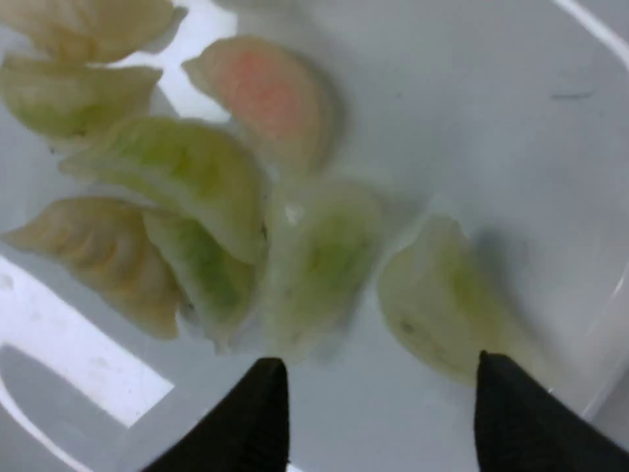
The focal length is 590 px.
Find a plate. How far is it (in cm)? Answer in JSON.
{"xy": [583, 163], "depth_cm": 15.3}
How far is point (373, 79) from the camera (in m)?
0.16
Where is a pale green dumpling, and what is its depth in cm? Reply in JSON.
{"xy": [445, 301], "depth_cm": 16.2}
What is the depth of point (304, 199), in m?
0.16
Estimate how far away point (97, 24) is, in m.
0.15
